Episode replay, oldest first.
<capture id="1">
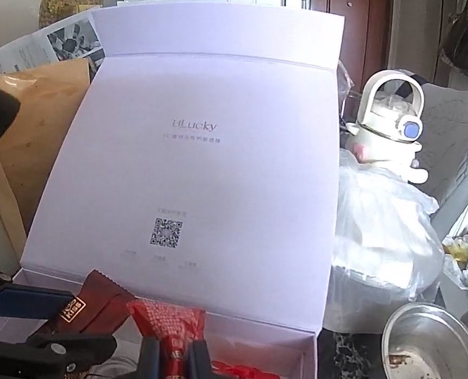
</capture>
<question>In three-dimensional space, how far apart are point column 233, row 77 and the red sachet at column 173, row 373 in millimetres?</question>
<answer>245</answer>
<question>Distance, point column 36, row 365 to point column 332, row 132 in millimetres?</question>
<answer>245</answer>
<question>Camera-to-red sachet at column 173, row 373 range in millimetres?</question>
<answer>99</answer>
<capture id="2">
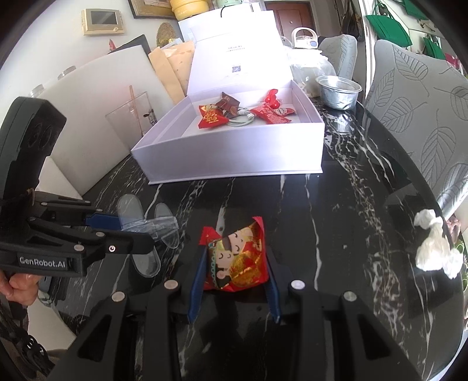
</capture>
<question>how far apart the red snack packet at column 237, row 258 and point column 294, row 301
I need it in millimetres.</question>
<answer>45</answer>
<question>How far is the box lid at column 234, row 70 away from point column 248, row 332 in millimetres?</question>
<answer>424</answer>
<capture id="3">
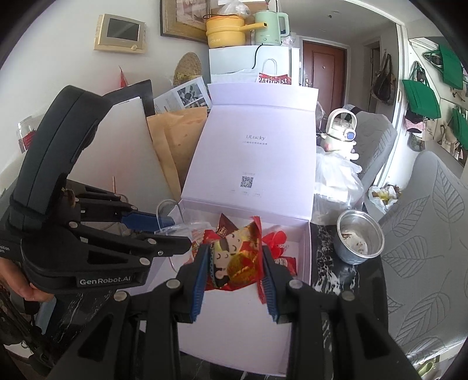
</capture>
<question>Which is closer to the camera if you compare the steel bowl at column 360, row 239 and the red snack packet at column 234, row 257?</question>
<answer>red snack packet</answer>
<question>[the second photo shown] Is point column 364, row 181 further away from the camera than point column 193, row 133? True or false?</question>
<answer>false</answer>
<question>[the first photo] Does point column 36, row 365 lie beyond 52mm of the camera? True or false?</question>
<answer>true</answer>
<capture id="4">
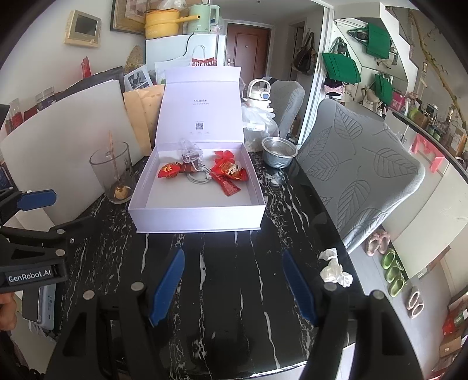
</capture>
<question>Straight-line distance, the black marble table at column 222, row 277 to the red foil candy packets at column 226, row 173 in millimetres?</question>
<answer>216</answer>
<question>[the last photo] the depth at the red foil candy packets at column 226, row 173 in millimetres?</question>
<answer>379</answer>
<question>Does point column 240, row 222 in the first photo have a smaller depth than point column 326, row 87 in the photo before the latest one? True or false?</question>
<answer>true</answer>
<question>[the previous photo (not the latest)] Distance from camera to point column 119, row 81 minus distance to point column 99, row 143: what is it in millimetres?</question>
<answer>184</answer>
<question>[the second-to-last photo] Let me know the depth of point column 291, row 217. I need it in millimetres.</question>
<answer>268</answer>
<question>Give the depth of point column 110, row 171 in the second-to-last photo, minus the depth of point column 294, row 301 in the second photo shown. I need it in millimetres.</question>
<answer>201</answer>
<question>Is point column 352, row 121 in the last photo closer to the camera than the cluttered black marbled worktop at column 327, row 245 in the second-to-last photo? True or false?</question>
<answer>false</answer>
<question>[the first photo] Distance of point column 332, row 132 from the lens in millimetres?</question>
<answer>254</answer>
